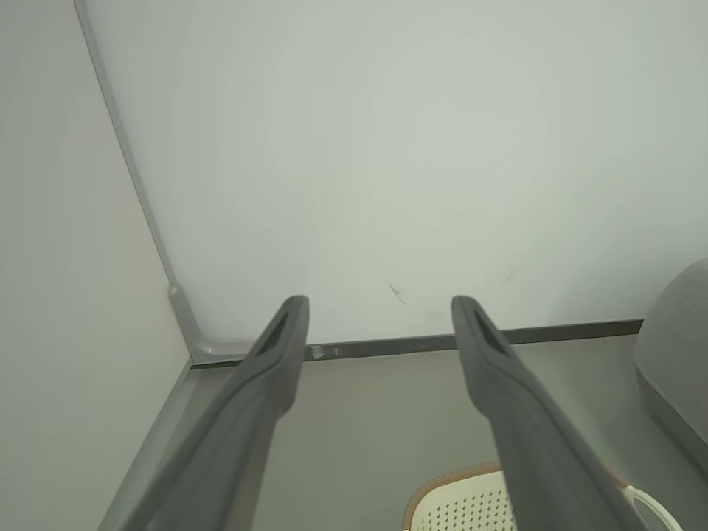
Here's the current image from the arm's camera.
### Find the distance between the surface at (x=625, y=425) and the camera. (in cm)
The surface at (x=625, y=425) sits about 65.0 centimeters away.

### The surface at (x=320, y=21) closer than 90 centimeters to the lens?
Yes

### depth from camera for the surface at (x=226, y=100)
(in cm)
I'd say 67.3 centimeters.

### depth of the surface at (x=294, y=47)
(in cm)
Close to 62.8 centimeters.

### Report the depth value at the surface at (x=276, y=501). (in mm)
About 628 millimeters from the camera.

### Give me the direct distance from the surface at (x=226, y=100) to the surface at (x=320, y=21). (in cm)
About 22.1 centimeters apart.

